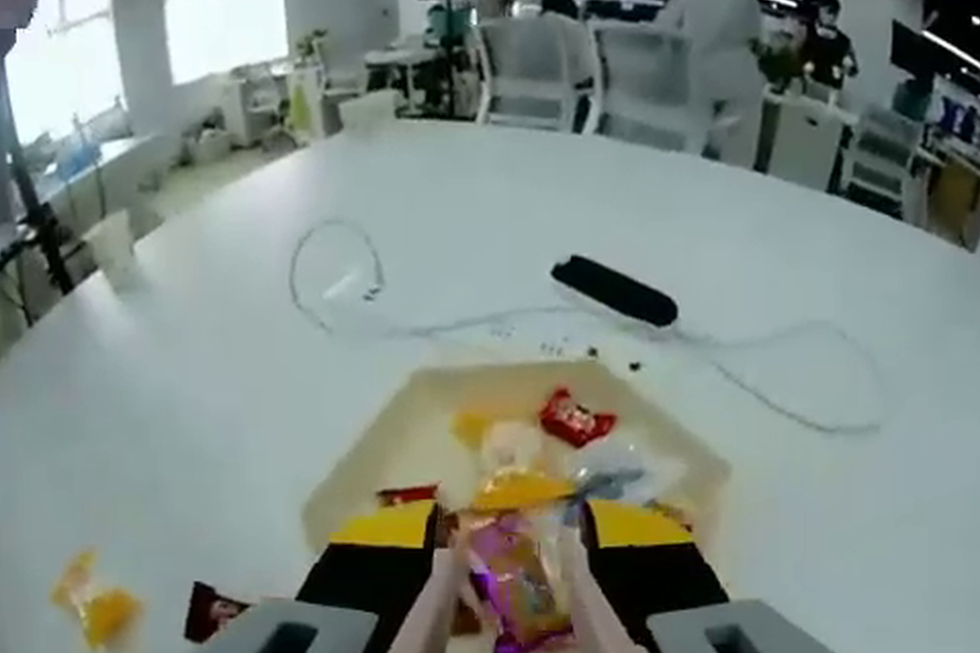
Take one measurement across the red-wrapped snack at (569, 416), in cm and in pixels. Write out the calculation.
Actual size ~ 3.6 cm
Edge pixels: (544, 403), (602, 435)
Size in the image = sqrt((602 - 544)**2 + (435 - 403)**2) = 66 px
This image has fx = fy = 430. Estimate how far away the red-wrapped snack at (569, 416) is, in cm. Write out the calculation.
Depth = focal length * actual size / size in the image = 430 * 3.6 / 66 = 23.5 cm
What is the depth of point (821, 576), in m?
0.152
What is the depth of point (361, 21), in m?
3.436
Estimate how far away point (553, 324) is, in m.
0.310
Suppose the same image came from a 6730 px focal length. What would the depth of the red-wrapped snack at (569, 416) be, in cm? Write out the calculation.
Depth = focal length * actual size / size in the image = 6730 * 3.6 / 66 = 367.1 cm
